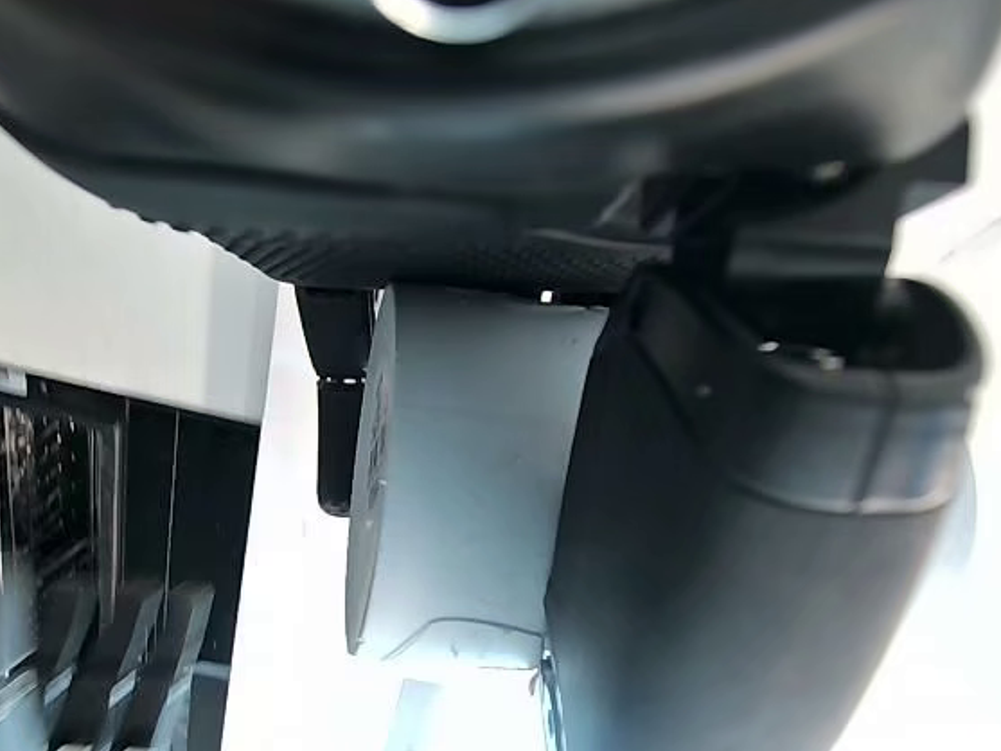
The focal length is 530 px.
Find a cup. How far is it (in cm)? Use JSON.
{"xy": [464, 478], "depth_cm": 7.0}
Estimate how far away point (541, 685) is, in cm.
7.7
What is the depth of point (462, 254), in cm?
7.4
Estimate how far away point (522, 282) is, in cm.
8.6
